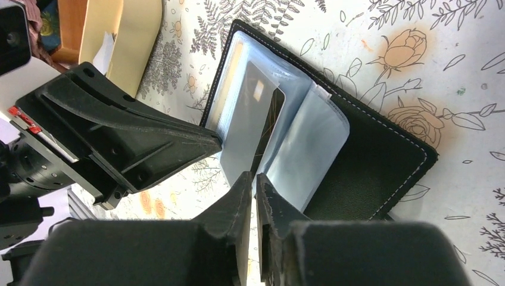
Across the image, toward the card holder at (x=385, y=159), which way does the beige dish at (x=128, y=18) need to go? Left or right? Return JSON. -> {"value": "right"}
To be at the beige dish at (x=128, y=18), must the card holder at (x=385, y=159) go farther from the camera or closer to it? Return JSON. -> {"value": "farther"}
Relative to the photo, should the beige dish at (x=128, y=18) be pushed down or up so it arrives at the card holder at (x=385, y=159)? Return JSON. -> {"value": "down"}
